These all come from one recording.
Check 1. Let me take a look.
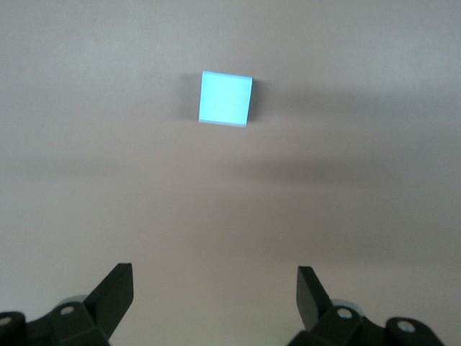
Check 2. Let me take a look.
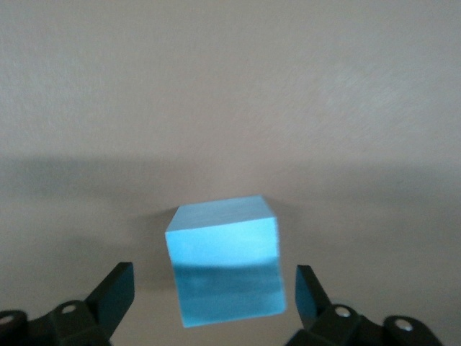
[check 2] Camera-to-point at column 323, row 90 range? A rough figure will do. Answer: 0.19 metres from the camera.
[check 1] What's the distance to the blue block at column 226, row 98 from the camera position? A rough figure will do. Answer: The blue block at column 226, row 98 sits about 0.35 metres away.
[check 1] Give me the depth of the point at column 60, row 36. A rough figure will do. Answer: I'd say 0.38 metres.
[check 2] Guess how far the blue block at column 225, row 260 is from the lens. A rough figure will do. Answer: The camera is 0.15 metres from the blue block at column 225, row 260.
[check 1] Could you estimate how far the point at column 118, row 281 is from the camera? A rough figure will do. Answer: That's 0.13 metres.
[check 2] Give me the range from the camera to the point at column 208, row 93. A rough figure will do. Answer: Approximately 0.19 metres.
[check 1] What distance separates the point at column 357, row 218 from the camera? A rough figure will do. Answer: Somewhere near 0.46 metres.
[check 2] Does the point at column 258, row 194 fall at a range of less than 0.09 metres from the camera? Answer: No.
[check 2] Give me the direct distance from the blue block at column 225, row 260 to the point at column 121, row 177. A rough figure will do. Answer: Close to 0.10 metres.
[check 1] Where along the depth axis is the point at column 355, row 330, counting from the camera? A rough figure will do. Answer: About 0.10 metres from the camera.
